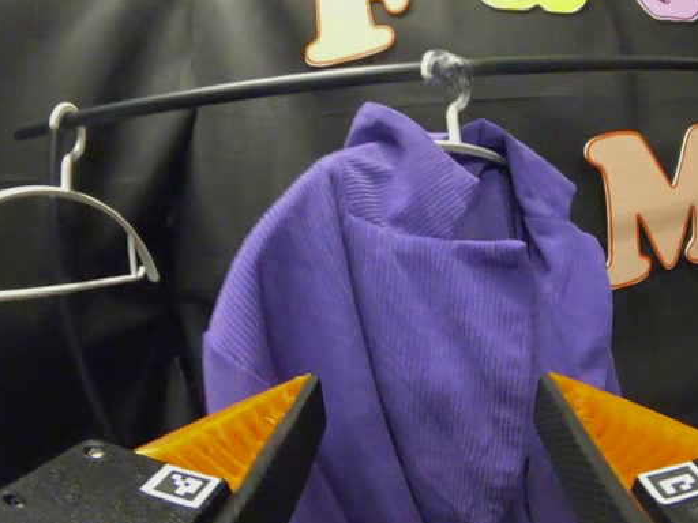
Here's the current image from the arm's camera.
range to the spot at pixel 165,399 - 61.9 centimetres.
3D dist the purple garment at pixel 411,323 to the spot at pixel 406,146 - 11.4 centimetres.
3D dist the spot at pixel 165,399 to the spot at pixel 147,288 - 19.9 centimetres.
